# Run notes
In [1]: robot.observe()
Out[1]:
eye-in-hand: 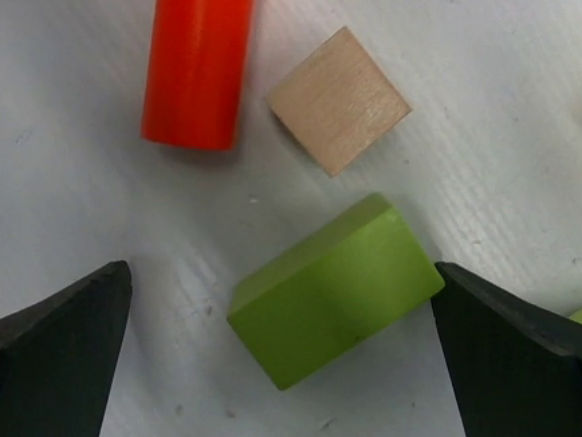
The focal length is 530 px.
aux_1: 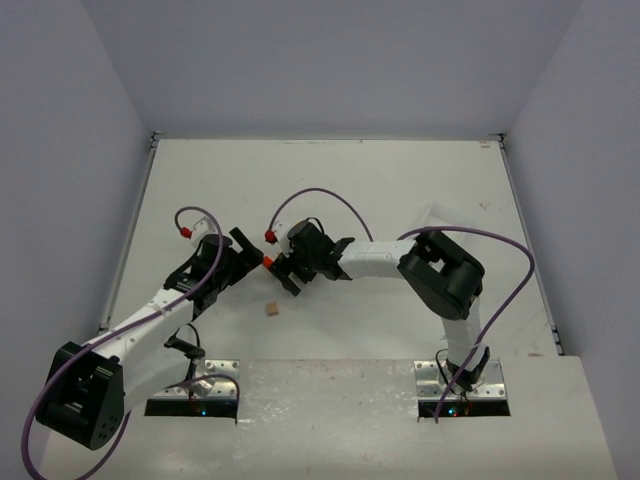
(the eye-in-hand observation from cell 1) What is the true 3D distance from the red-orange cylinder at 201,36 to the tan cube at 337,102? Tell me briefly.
Roughly 1.4 in in a straight line.
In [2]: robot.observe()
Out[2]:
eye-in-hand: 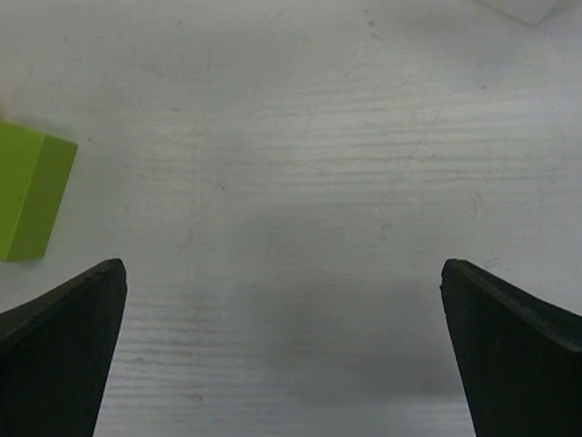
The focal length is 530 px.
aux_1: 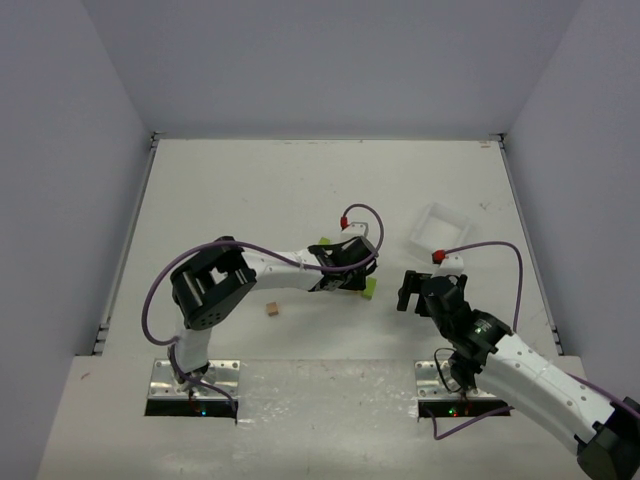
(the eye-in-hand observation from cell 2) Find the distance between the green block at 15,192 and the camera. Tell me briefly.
Somewhere near 7.4 in.
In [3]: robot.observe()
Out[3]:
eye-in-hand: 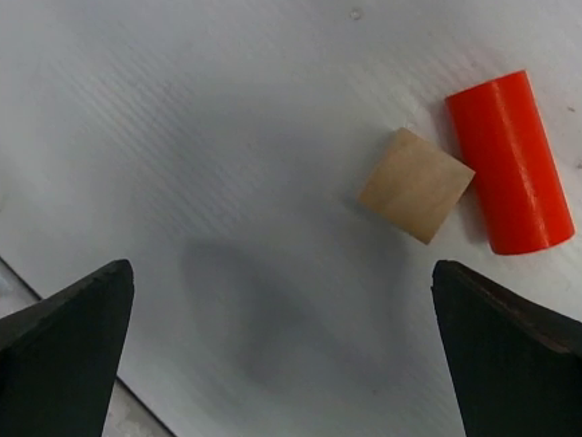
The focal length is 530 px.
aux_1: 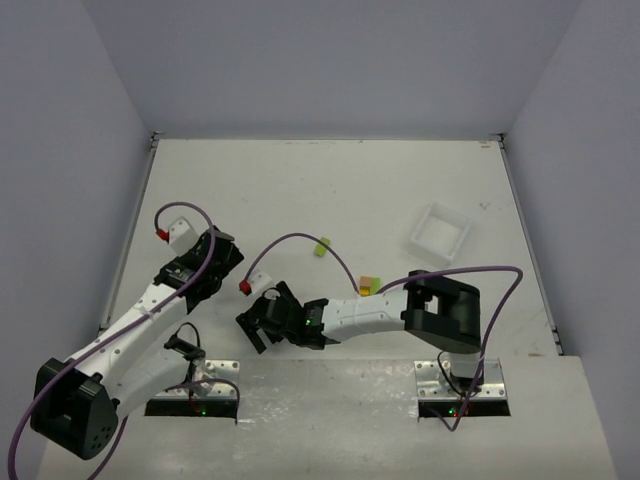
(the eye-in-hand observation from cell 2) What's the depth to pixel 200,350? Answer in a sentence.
It's roughly 7.9 in from the lens.
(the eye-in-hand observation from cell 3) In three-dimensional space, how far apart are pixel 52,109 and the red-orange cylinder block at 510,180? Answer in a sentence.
I get 5.5 in.
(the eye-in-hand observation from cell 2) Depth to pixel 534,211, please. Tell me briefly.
Looks like 7.2 in.
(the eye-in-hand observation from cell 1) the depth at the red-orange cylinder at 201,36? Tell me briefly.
Estimated at 4.9 in.
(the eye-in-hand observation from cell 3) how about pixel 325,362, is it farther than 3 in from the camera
yes
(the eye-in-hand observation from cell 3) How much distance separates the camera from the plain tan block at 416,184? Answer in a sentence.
It's roughly 5.7 in from the lens.
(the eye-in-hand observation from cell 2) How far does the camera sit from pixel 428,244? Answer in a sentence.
It's 7.4 in away.
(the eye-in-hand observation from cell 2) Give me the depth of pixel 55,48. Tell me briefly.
8.4 in or so.
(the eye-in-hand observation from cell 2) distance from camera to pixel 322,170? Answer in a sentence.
The depth is 7.7 in.
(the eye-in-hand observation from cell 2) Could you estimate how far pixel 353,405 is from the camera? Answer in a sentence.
The depth is 7.5 in.
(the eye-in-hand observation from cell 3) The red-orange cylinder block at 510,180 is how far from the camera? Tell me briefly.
Looks like 5.6 in.
